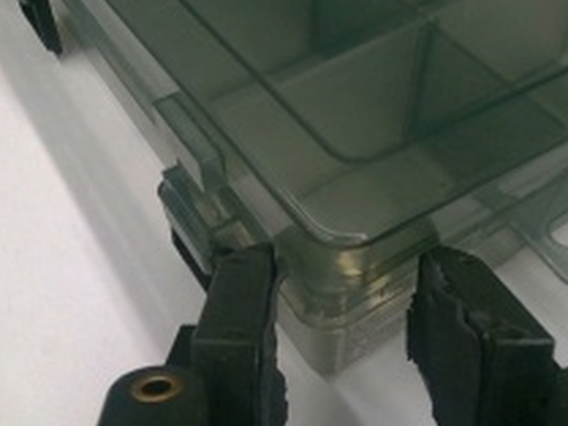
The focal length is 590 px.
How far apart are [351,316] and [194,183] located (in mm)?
37

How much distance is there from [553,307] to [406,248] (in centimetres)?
7.6

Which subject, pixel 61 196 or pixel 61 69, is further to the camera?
pixel 61 69

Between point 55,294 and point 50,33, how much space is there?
9.3 cm

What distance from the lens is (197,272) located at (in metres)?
0.134

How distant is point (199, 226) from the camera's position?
0.337ft

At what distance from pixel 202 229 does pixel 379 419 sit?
6.0 cm

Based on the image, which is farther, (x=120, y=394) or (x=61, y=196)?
(x=61, y=196)

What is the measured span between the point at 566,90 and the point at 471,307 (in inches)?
1.83

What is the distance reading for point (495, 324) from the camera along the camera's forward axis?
2.79 inches

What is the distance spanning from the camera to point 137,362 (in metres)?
0.137

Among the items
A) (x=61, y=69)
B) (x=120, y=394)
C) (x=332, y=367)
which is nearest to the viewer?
(x=120, y=394)

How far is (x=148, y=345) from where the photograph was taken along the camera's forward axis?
139 millimetres

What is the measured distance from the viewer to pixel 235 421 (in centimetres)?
6.7

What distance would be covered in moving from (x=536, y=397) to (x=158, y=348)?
0.093m

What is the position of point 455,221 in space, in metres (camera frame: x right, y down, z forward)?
(0.026, 0.001, 0.088)

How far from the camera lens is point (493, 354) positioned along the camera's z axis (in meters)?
0.068

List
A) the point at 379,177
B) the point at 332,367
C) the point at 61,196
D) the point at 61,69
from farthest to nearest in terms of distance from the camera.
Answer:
the point at 61,69 > the point at 61,196 > the point at 332,367 > the point at 379,177

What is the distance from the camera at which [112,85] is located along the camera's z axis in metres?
0.187

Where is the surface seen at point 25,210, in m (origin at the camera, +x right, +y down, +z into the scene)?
(-0.071, 0.000, 0.165)

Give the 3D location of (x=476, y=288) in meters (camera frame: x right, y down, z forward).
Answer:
(0.026, 0.010, 0.079)

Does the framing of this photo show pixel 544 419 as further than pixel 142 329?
No

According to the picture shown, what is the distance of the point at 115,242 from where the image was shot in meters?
0.158
